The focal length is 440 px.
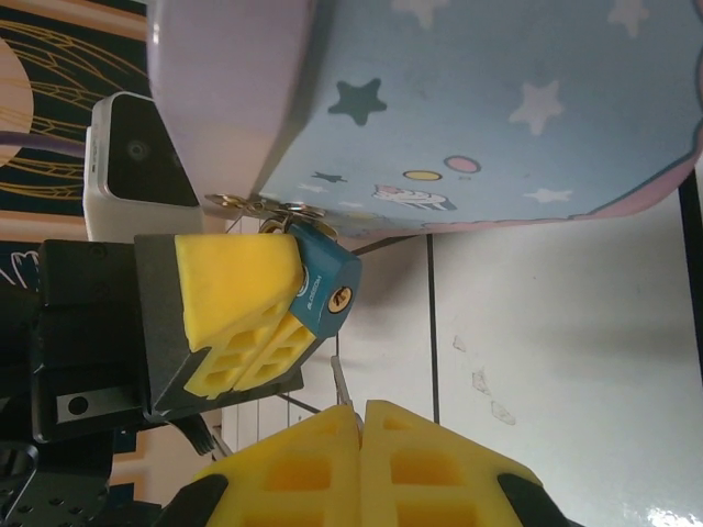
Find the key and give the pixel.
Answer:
[338,384]

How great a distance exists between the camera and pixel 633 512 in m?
0.107

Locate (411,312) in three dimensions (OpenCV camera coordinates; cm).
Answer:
(2.8, 2.0, 19.9)

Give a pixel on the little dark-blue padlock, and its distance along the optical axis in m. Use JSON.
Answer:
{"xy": [321, 288], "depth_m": 0.115}

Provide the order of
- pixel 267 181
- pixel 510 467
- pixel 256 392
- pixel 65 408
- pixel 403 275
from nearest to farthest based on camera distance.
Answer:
pixel 510 467 → pixel 267 181 → pixel 65 408 → pixel 256 392 → pixel 403 275

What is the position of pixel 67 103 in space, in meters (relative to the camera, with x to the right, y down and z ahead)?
(-0.435, -0.252, 0.658)

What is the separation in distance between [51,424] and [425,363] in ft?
0.456

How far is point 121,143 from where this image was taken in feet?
0.551

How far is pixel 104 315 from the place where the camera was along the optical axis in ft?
0.502

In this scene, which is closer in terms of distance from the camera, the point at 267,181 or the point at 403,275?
the point at 267,181

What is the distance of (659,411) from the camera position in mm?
102

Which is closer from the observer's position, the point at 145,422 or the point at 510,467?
the point at 510,467

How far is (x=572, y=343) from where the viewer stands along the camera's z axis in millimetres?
124

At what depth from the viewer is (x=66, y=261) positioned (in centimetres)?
15.1

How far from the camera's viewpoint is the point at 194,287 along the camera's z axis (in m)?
0.120

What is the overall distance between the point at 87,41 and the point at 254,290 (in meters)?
0.777

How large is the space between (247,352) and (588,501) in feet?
0.346

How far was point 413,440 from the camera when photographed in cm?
7.3

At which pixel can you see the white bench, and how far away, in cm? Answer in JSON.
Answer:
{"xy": [549, 351], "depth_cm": 13.1}

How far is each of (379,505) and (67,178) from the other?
74.8 cm

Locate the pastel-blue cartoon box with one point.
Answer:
(494,110)
